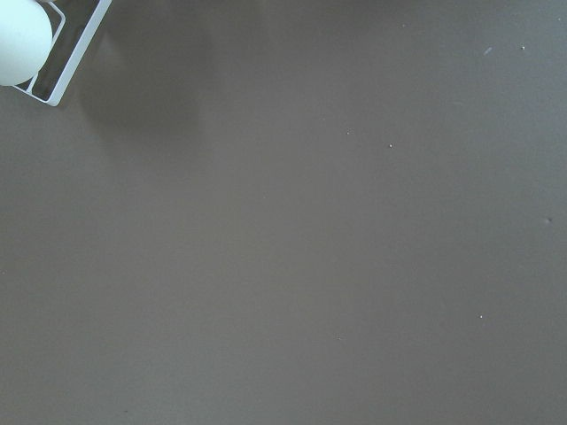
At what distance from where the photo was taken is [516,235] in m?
0.384

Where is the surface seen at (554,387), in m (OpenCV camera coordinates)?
(0.251, 0.160, 0.378)

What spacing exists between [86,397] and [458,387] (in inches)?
14.28

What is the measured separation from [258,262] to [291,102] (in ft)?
0.524

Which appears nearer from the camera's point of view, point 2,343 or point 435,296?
point 435,296

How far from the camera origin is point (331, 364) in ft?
1.291

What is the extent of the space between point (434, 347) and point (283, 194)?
0.203 metres

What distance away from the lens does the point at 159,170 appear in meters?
0.409

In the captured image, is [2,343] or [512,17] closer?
[512,17]

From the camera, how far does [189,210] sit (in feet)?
1.332

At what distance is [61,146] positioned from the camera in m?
0.417

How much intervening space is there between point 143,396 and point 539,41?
512 mm

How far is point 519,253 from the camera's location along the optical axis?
38.3cm

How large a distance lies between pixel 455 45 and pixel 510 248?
0.199 meters

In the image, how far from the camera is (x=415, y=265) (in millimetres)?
390

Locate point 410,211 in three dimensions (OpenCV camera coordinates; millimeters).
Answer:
(121, -3, 391)

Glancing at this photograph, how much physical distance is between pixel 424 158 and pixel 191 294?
10.26 inches

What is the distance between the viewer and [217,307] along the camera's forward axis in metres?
0.402

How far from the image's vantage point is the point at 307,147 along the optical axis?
39.9cm

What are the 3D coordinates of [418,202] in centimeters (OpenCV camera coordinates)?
(12.8, -1.1, 39.1)

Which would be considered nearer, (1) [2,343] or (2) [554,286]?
(2) [554,286]
